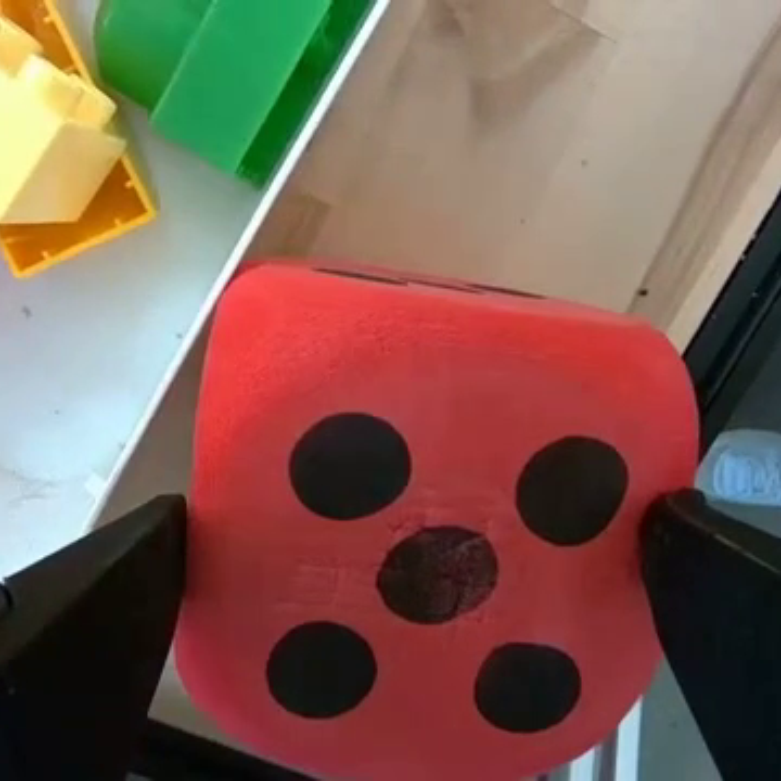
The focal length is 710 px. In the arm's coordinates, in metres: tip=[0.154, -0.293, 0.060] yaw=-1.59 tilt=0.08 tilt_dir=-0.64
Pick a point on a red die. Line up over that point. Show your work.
Red die: pixel (430, 521)
Spot straight below the gripper: (409, 519)
Error right in the image ≈ 0.002 m
Error up in the image ≈ 0.003 m
Image right, in the arm's axes = (cos(yaw), sin(yaw)) = (cos(-1.59), sin(-1.59)) = (-0.019, -1.000)
Image up, in the arm's axes = (-sin(yaw), cos(yaw)) = (1.000, -0.019)
Move = error right × image right + error up × image up = 0.002 × (-0.019, -1.000) + 0.003 × (1.000, -0.019) = (0.003, -0.002) m
New position = tip + move = (0.154, -0.293) + (0.003, -0.002) = (0.157, -0.295) m
Length of the move = √(0.003² + (-0.002)²) = 0.004 m
Lined up before moving (within 0.02 m)? 0.004 < 0.02, so yes
